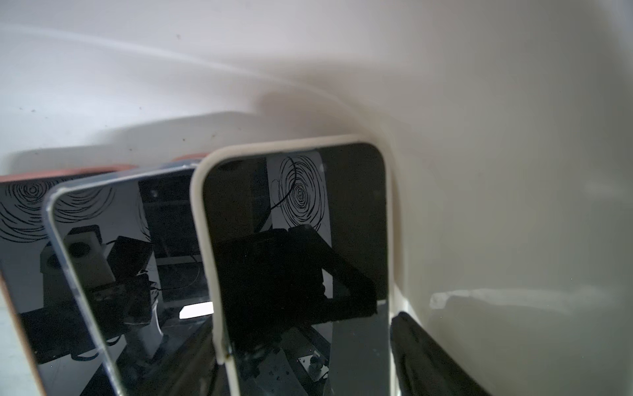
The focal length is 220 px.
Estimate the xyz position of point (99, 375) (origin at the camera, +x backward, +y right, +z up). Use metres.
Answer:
(-0.104, -0.099, -0.078)

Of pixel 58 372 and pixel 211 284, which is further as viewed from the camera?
pixel 58 372

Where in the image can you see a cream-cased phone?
[294, 206]

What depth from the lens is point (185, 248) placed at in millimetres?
95

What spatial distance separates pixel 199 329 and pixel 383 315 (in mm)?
72

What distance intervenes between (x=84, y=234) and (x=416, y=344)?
0.442ft

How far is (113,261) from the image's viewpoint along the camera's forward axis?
93 millimetres

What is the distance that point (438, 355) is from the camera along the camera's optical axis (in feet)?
0.225

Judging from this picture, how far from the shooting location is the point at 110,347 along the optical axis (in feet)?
0.327

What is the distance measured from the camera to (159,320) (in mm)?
100

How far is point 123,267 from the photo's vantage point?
0.094 meters

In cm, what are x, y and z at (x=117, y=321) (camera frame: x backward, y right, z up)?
(-9.8, -8.5, -5.1)

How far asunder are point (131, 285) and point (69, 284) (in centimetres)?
2.9

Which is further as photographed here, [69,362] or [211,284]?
[69,362]

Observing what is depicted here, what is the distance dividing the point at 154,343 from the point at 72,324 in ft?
0.118

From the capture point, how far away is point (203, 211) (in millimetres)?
73

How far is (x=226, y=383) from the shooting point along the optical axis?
3.58 inches
